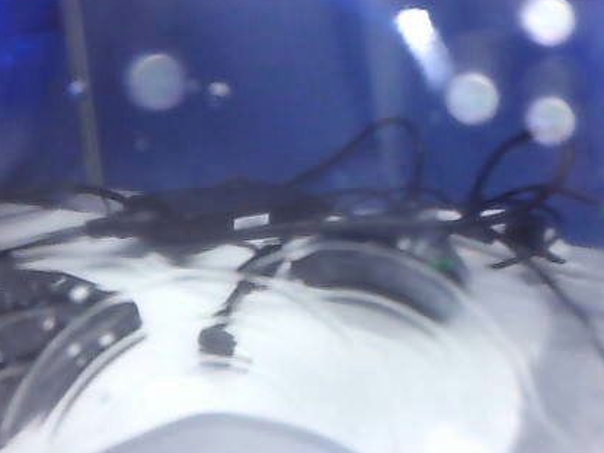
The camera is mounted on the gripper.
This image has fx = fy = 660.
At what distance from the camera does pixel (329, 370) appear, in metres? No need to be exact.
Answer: 0.30 metres.
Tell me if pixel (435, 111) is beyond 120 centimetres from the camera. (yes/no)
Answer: No.
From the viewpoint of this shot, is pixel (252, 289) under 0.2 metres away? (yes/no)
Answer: No.
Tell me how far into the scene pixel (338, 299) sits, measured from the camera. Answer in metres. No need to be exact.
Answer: 0.35 metres.
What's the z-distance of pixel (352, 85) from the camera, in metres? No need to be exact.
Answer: 0.59 metres.
